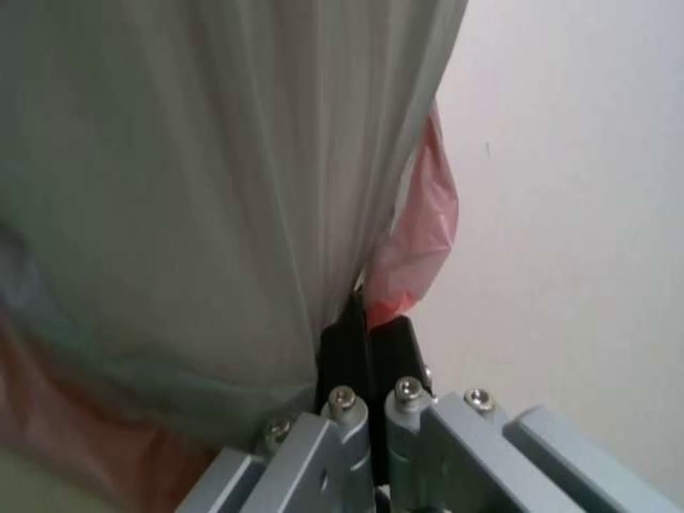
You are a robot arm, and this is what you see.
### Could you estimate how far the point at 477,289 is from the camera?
570 mm.

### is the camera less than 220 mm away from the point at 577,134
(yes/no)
No.

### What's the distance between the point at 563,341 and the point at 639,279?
117 mm.

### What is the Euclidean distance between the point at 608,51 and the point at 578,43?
38 mm.

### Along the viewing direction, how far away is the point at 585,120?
501 mm.

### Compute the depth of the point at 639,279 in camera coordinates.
488 mm.

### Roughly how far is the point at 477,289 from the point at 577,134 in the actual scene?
224 mm.

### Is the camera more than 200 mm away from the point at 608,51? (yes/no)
Yes.

